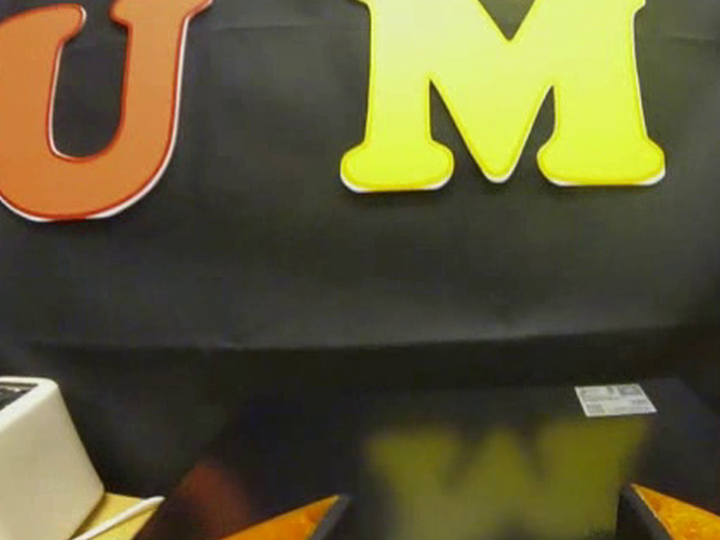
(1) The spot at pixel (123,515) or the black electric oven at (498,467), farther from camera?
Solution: The spot at pixel (123,515)
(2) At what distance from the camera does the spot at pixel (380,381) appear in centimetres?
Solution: 51.8 centimetres
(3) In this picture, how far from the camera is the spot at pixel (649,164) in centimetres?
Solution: 49.5 centimetres
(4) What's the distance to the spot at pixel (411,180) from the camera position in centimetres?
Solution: 51.6 centimetres
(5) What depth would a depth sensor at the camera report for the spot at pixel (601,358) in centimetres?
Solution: 50.3 centimetres
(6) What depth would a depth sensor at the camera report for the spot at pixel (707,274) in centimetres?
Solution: 48.9 centimetres
